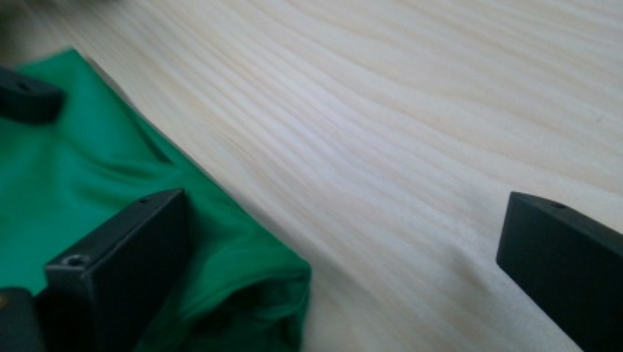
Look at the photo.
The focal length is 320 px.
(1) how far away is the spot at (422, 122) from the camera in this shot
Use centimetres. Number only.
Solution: 13.4
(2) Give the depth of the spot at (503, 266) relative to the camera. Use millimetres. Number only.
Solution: 84
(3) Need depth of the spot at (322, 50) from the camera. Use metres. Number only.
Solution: 0.158
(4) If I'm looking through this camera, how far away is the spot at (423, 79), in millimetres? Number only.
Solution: 145
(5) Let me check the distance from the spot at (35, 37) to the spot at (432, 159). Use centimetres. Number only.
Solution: 22.4
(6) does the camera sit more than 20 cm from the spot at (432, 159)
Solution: No.
